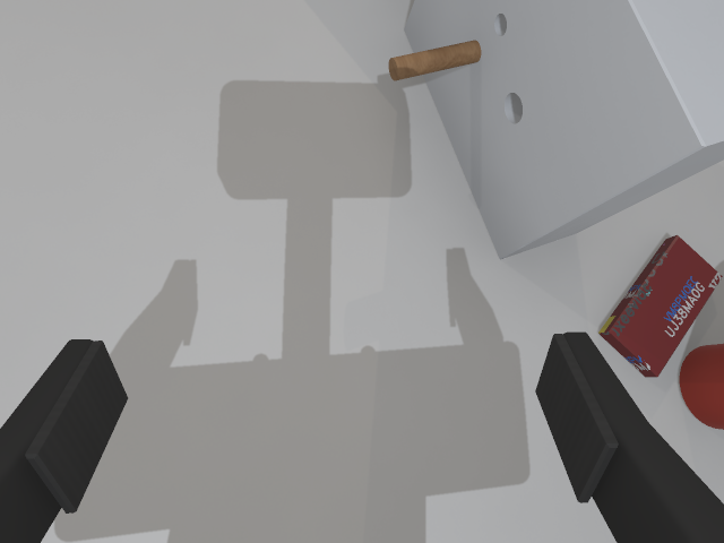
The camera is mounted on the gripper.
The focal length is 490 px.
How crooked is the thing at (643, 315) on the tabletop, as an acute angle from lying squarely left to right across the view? roughly 48 deg
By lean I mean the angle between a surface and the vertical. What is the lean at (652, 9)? roughly 90 deg
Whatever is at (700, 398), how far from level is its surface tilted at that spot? roughly 90 deg
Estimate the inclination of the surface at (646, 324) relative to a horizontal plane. roughly 0 deg
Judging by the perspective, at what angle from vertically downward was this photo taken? roughly 17 deg
